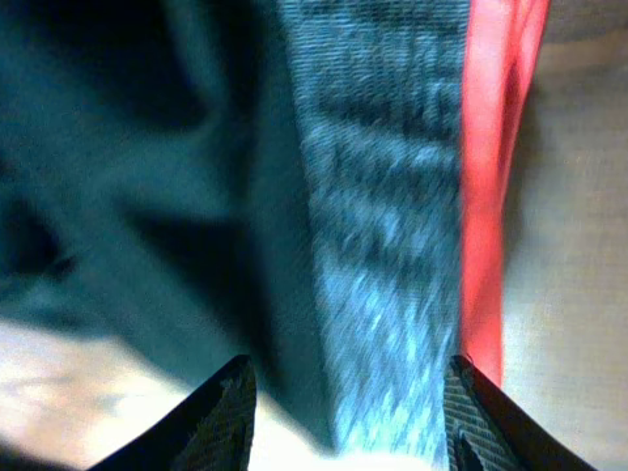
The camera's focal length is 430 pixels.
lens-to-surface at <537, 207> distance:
0.123 m
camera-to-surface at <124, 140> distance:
0.146 m
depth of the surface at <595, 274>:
0.130 m
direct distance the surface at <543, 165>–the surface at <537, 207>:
0.014 m
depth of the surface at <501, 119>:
0.106 m
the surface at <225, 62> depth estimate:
0.117 m
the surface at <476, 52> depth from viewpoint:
0.099 m
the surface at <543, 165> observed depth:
0.114 m
